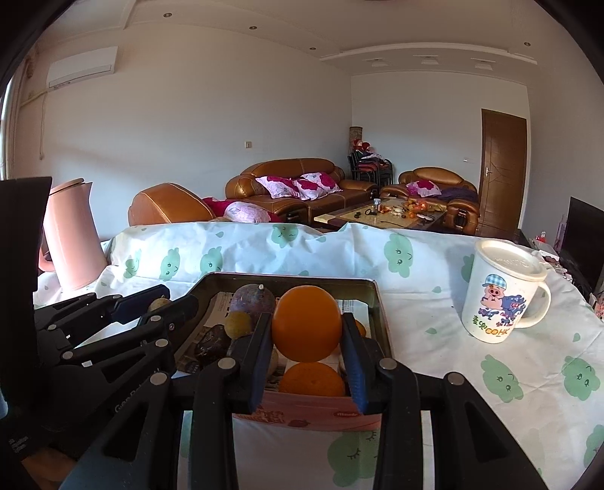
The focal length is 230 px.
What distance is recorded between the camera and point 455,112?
2.82m

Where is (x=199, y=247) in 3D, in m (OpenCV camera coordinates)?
(-0.178, -0.022, 0.363)

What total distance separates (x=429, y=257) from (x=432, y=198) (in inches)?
126.65

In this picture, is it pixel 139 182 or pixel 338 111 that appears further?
pixel 338 111

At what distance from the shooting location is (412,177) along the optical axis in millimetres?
3465

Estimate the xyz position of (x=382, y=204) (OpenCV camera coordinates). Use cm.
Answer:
(73.1, -51.6, 204.4)

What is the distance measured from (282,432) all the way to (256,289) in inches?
5.54

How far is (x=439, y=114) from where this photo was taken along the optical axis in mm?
3014

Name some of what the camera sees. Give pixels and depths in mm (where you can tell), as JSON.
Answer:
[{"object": "orange", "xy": [307, 323], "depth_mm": 103}, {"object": "counter", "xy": [472, 377]}]

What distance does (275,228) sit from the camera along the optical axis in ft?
1.17

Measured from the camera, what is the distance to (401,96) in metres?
3.31

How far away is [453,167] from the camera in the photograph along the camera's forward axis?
3.24 metres

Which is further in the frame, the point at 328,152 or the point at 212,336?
the point at 328,152

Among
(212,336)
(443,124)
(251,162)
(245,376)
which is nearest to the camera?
(245,376)

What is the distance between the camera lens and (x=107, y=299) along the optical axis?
12.2cm

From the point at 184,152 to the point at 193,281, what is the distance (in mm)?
2430

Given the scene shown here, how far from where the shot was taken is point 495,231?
9.662 ft

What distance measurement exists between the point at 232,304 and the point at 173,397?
0.17 m
